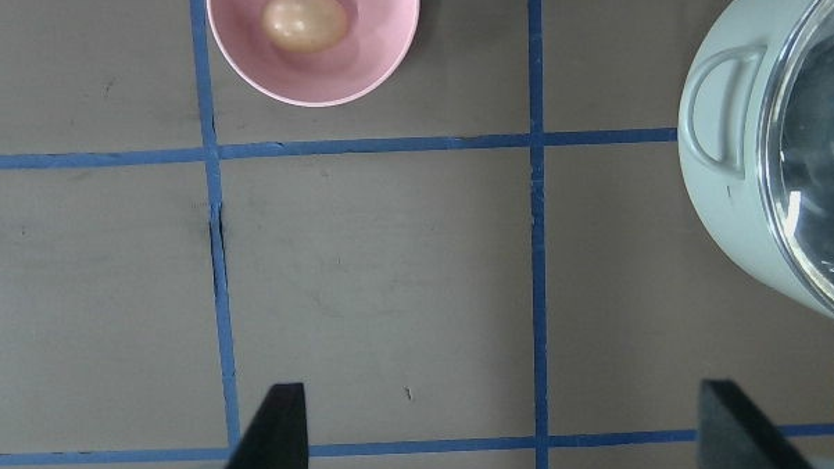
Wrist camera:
Q1. Estimate the sideways and vertical offset of the tan egg from the gripper's line of sight.
Options: left 11 centimeters / up 12 centimeters | right 11 centimeters / up 12 centimeters | left 11 centimeters / down 12 centimeters | right 11 centimeters / down 12 centimeters
A1. left 11 centimeters / up 12 centimeters

Q2. fingertips to the tan egg, forward component along the gripper's pointing direction only?
Options: 28 centimeters | 49 centimeters | 87 centimeters | 153 centimeters
A2. 28 centimeters

Q3. Is the gripper going to be short of the lid even after moving 13 centimeters in the direction it points?
Options: No | Yes
A3. Yes

Q4. gripper to the lid: go left or go right?
Options: right | left
A4. right

